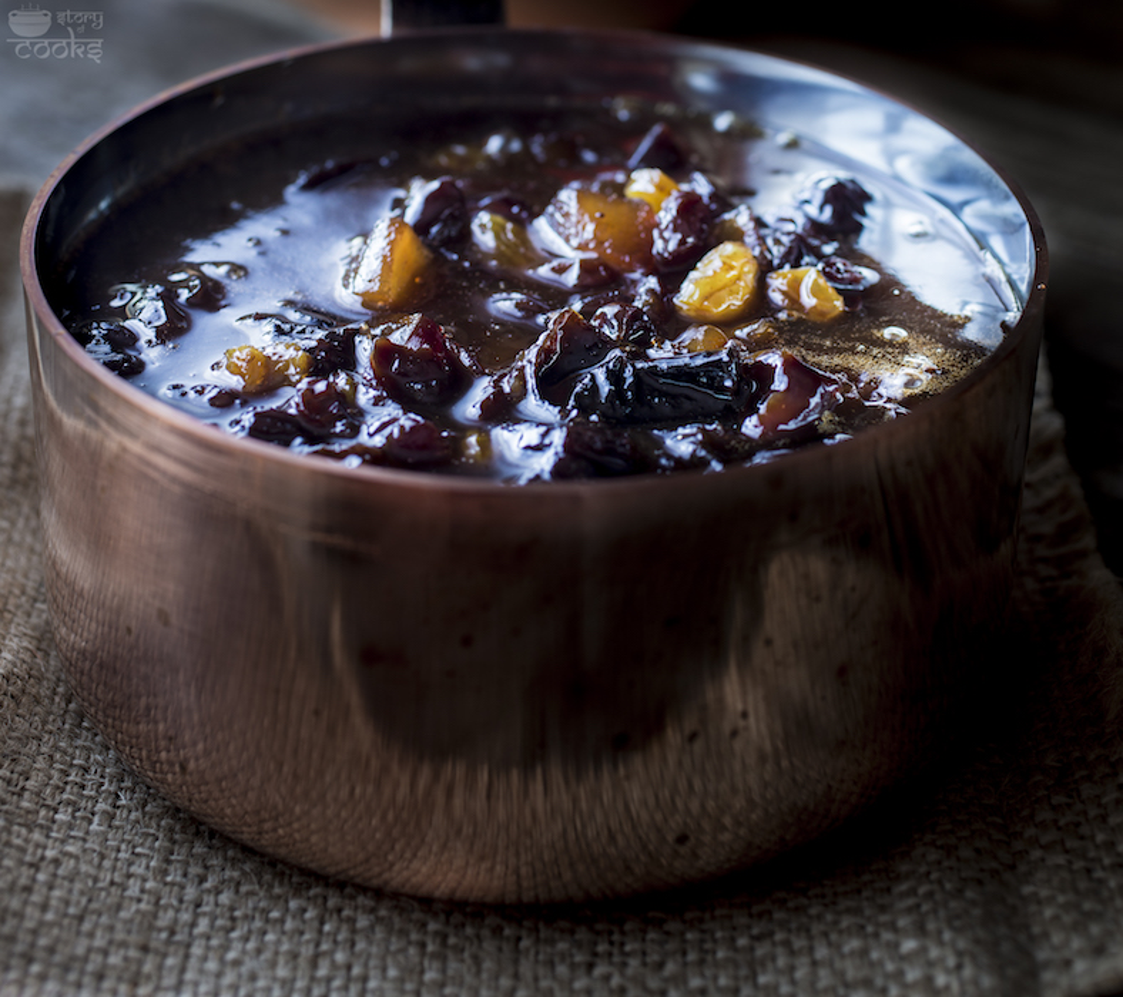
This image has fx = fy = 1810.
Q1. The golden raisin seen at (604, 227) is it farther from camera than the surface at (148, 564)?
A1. yes

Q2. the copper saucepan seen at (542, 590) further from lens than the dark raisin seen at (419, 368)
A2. no

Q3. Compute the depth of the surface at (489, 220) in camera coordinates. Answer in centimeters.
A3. 31.0 cm

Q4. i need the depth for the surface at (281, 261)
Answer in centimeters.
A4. 30.2 cm

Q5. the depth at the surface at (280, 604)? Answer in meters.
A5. 0.230 m

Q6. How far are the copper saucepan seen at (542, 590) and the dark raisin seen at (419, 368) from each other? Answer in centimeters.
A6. 5.3 cm

